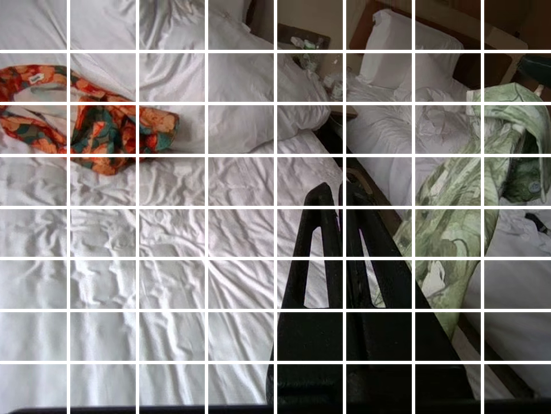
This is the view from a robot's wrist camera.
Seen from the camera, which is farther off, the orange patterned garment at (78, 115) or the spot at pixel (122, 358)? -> orange patterned garment at (78, 115)
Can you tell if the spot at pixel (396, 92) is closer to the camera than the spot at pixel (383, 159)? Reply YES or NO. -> NO
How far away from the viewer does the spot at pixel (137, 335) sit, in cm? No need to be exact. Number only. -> 64
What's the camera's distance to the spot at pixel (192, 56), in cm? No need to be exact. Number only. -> 103
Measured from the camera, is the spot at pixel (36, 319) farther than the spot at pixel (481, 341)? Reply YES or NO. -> NO
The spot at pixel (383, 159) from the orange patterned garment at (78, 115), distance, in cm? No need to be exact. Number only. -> 135
